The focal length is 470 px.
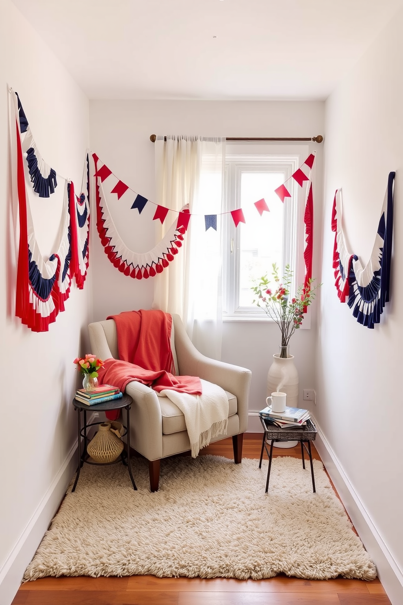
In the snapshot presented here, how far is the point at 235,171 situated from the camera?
357 cm

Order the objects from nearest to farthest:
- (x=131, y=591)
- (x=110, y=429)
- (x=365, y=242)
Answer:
(x=131, y=591), (x=365, y=242), (x=110, y=429)

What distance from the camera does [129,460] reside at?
272cm

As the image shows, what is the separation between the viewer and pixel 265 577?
2051 mm

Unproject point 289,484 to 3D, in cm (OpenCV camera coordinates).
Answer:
(52, 109, 280)

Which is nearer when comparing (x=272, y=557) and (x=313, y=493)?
(x=272, y=557)

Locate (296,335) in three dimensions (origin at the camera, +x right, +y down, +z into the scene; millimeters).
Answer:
(734, 255, 3602)

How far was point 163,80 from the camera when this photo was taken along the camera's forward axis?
3.00 m

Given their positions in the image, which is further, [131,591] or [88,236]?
[88,236]

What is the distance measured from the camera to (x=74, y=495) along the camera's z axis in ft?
8.68

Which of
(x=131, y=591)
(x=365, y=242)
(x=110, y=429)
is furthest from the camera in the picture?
(x=110, y=429)

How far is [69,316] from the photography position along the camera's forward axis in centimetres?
287

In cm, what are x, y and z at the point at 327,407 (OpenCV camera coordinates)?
(86, 71, 319)

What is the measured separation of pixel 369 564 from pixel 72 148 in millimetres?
2778

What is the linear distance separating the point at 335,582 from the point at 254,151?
2742 millimetres

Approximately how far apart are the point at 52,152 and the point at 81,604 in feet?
7.03

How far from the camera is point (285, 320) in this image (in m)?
3.45

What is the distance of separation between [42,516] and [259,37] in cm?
261

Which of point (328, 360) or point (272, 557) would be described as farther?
point (328, 360)

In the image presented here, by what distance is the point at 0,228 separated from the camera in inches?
72.7

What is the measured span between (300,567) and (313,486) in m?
0.69

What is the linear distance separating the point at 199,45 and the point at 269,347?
213 centimetres

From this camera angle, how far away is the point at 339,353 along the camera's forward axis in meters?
2.91
